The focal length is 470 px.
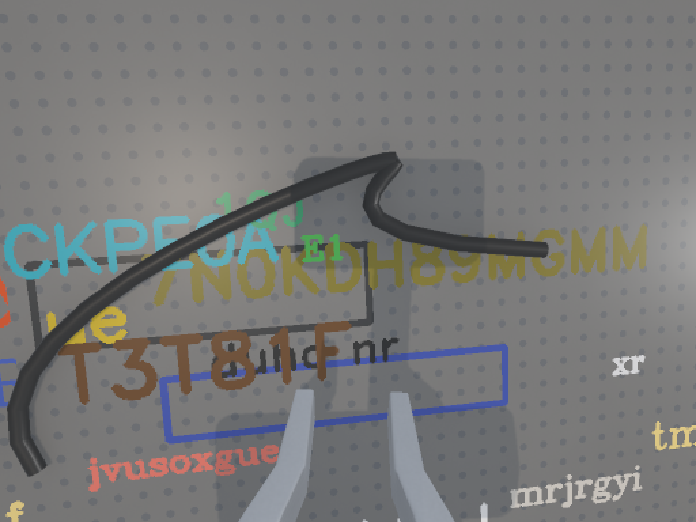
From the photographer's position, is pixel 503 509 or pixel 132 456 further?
pixel 503 509

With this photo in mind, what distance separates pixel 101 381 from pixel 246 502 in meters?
0.076

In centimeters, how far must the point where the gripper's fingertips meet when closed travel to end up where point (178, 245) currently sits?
8.7

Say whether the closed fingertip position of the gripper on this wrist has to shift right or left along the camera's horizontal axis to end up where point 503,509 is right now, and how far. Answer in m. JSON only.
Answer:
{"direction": "right", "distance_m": 0.069}

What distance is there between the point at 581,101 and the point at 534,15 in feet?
0.128

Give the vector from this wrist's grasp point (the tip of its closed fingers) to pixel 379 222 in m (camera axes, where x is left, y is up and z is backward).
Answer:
(-0.011, 0.056, -0.047)

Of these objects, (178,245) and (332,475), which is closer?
(178,245)

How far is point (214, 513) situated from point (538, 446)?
142 mm

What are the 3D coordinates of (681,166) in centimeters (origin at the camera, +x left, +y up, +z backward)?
(-14.4, 4.1, -20.3)

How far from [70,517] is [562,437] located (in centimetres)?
20.7

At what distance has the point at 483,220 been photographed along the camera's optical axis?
0.193 m

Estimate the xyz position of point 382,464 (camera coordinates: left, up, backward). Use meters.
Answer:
(-0.015, -0.086, -0.199)

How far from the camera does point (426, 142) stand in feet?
0.612

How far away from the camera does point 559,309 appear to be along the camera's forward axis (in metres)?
0.203

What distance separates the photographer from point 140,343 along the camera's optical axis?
0.590ft

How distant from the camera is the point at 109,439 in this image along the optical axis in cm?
18.2

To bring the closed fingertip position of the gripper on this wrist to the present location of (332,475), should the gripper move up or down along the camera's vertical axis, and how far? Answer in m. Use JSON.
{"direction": "down", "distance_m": 0.049}

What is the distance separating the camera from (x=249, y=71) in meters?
0.174

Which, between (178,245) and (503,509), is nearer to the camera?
(178,245)

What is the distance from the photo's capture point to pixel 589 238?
201 millimetres

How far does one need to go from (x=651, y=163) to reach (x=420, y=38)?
0.113 m

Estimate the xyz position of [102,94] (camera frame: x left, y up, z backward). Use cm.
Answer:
(8.8, 6.0, -16.8)

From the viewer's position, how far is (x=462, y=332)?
0.198 metres

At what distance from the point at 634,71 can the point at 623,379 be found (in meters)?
0.133

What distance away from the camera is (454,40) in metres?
0.183
